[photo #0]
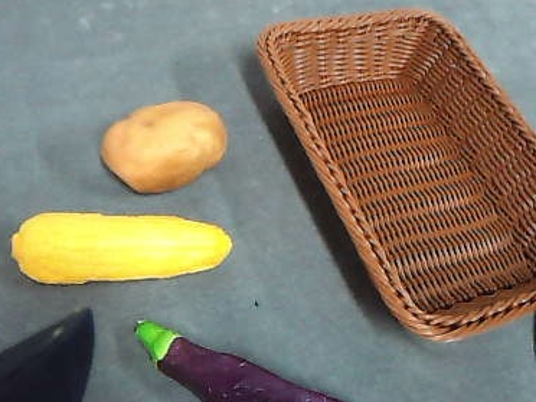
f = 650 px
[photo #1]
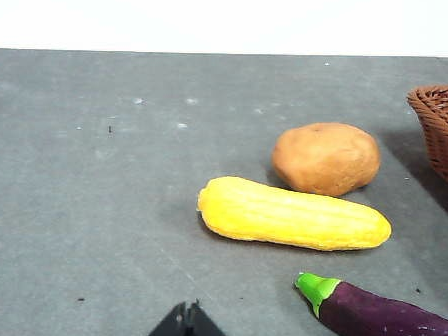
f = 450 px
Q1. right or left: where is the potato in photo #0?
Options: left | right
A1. left

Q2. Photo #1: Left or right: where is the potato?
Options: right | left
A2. right

